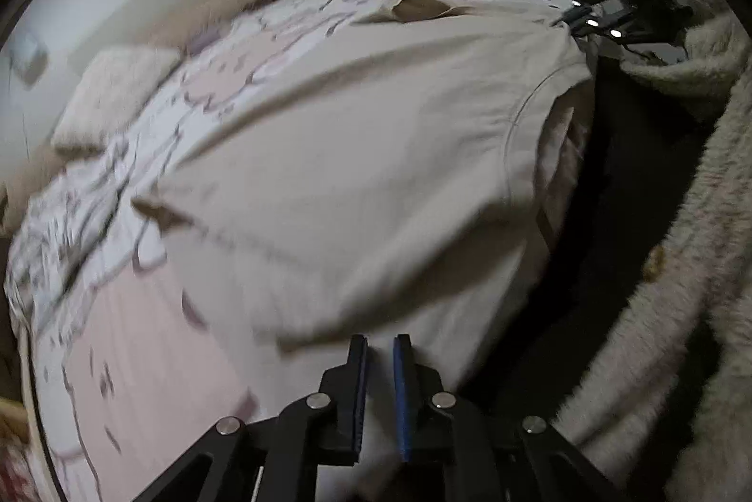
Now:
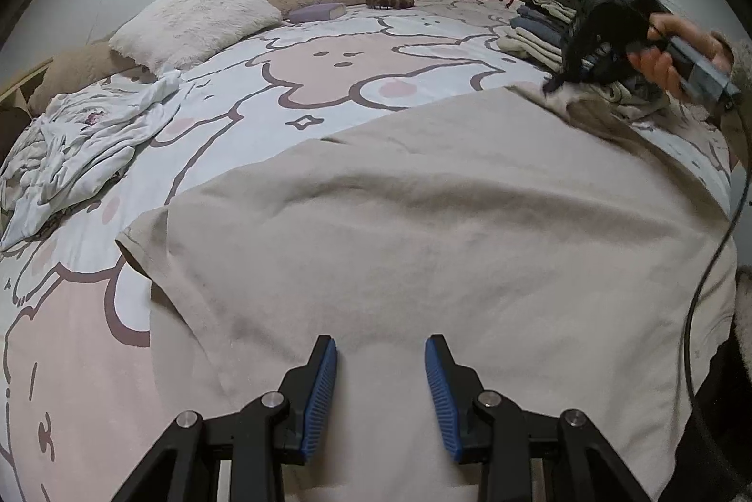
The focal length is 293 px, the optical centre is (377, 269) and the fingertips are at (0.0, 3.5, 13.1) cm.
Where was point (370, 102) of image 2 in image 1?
[260, 80]
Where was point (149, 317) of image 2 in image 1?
[165, 246]
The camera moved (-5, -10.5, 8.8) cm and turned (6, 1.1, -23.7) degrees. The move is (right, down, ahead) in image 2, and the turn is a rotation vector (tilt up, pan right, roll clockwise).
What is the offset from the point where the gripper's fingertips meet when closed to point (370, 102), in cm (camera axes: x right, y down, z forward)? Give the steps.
Match in image 1: (260, 80)
Lens distortion: too large to triangulate
Estimated depth ≈ 25.3 cm
Right of the camera ≈ -0.7 cm
Down from the camera ≈ -16.3 cm
Offset = (right, down, depth) - fingertips = (-0.7, -16.3, 25.3) - (0.0, 3.5, 13.1) = (-0.7, -19.8, 12.2) cm
Would the fingertips close on that exact spot? no
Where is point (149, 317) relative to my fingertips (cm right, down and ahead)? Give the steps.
Match in image 1: (165, 246)
Lens distortion: too large to triangulate
Estimated depth ≈ 12.9 cm
Right of the camera ≈ -13.2 cm
Down from the camera ≈ 2.8 cm
Offset = (right, down, depth) - fingertips = (-13.2, 2.8, 12.9) - (0.0, 3.5, 13.1) = (-13.2, -0.7, -0.2) cm
Would the fingertips close on that exact spot? no
